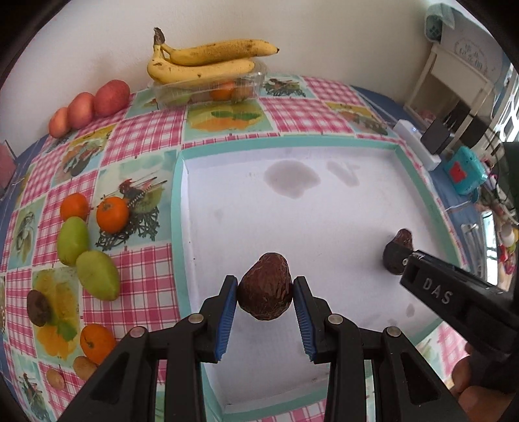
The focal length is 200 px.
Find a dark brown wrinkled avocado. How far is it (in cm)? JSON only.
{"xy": [263, 292], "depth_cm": 10.7}
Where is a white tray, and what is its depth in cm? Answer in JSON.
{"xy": [328, 208], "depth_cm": 19.4}
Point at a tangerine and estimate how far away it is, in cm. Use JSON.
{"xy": [112, 214], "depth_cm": 14.4}
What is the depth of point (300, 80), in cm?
34.3
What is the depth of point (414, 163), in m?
0.255
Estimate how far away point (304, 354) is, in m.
0.134
